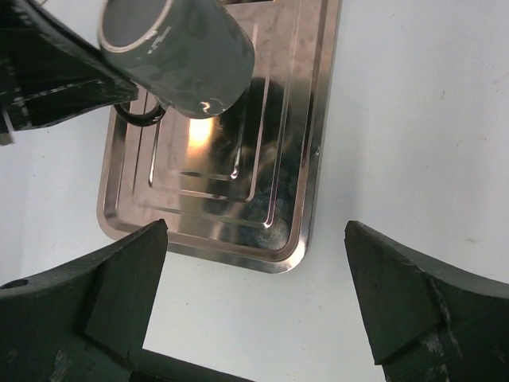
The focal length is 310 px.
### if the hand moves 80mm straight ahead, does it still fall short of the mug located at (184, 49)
yes

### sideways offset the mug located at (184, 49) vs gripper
Roughly 4.5cm left.

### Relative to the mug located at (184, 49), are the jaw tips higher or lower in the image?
The jaw tips are lower in the image.

